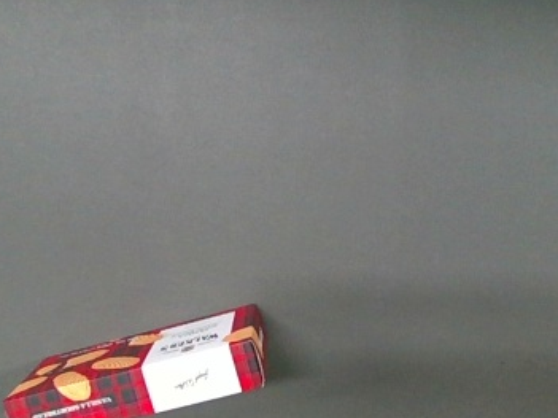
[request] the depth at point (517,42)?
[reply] Approximately 0.533 m.
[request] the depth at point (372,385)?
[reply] Approximately 0.572 m.
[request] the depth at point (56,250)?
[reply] Approximately 0.552 m.
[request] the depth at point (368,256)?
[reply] Approximately 0.556 m.
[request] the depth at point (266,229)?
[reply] Approximately 0.553 m.
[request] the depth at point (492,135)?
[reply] Approximately 0.544 m.
